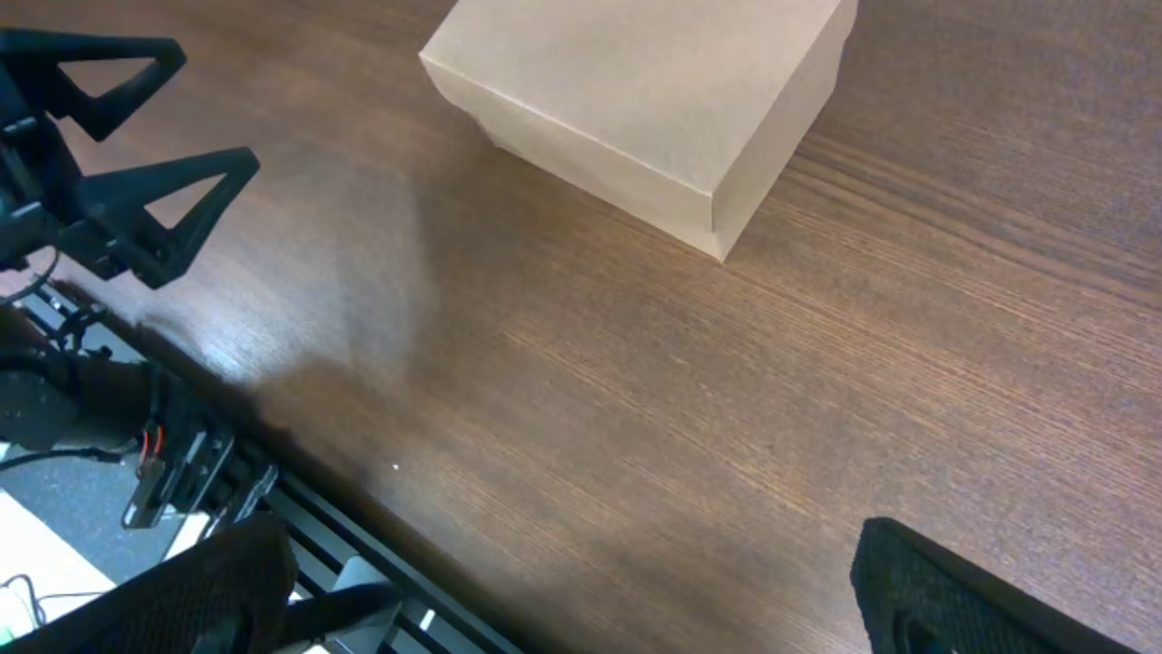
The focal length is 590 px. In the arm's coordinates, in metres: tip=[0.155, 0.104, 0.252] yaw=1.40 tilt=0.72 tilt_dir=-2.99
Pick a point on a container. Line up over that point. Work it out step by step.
Container: pixel (647, 100)
Going straight down, the gripper lands at: (699, 494)
Error right in the picture ≈ -0.010 m
Error up in the picture ≈ 0.192 m
Picture right, in the arm's axes = (cos(yaw), sin(yaw)) = (cos(1.40), sin(1.40)) = (0.170, 0.985)
Picture up, in the arm's axes = (-sin(yaw), cos(yaw)) = (-0.985, 0.170)
Move = error right × picture right + error up × picture up = -0.010 × (0.170, 0.985) + 0.192 × (-0.985, 0.170) = (-0.191, 0.023) m
New position = tip + move = (0.155, 0.104) + (-0.191, 0.023) = (-0.036, 0.127) m
Length of the move = √((-0.191)² + 0.023²) = 0.192 m
Lined up already (within 0.02 m)? 0.192 ≥ 0.02, so no
